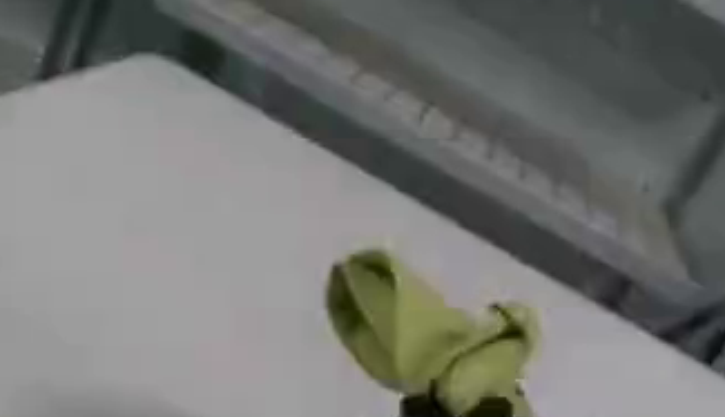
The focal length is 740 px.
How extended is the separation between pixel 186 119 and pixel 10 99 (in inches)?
4.96

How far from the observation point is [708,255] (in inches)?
42.48

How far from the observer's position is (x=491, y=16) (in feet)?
4.436

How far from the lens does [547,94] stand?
1.370m

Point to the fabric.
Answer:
(431, 337)

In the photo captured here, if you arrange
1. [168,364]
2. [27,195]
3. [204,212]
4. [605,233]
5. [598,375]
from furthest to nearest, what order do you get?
1. [605,233]
2. [598,375]
3. [204,212]
4. [27,195]
5. [168,364]

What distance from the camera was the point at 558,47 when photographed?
1343mm

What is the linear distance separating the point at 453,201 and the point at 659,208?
0.382m

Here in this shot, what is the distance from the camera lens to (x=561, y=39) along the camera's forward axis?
4.388ft

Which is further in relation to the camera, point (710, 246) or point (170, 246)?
point (710, 246)

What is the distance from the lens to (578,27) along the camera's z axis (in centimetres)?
132.7

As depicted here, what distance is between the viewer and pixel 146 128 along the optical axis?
52.0 centimetres

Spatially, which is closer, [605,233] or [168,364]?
[168,364]

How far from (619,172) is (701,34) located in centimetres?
28.6

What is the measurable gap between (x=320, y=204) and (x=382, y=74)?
699 mm

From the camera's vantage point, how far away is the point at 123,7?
3.404 ft

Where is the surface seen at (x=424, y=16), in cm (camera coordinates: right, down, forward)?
(11.9, -35.6, 137.5)

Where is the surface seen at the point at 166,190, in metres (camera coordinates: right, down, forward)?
(-0.119, -0.011, 0.460)
